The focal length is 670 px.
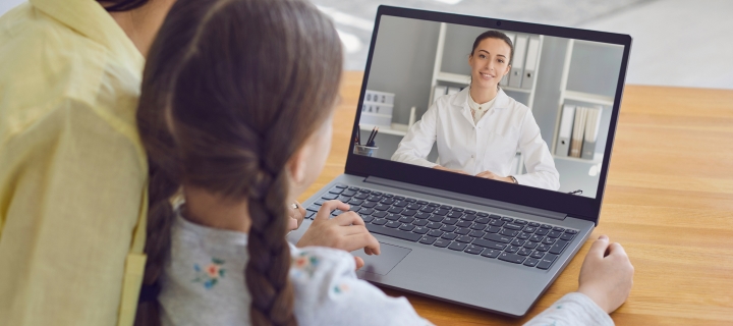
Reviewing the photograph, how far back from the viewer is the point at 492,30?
1021 millimetres

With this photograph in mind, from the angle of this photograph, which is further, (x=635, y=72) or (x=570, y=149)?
(x=635, y=72)

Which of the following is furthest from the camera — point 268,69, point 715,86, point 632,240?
point 715,86

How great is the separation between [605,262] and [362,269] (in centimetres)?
28

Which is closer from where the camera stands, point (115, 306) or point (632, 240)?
point (115, 306)

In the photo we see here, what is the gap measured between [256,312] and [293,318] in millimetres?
32

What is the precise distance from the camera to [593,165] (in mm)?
939

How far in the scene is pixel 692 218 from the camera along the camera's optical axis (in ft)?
3.33

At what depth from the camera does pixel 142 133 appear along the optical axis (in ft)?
1.68

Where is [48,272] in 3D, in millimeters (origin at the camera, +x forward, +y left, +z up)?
(510, 244, -84)

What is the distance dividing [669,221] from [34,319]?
87cm

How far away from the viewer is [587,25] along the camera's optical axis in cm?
436

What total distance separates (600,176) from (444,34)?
0.32m

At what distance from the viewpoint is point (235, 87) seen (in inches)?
19.1

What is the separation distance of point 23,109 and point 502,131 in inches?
25.8

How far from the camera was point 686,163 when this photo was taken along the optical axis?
1.25 m

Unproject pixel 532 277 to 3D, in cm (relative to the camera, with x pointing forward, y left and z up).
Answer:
(77, -19, -13)

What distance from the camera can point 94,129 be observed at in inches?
19.9

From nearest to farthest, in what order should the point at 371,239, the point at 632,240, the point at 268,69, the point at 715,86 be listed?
the point at 268,69 → the point at 371,239 → the point at 632,240 → the point at 715,86

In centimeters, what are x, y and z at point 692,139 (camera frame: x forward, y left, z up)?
(137, -67, 5)

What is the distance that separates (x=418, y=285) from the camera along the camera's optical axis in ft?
2.46

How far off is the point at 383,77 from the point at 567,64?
11.2 inches

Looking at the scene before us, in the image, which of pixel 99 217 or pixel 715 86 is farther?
pixel 715 86
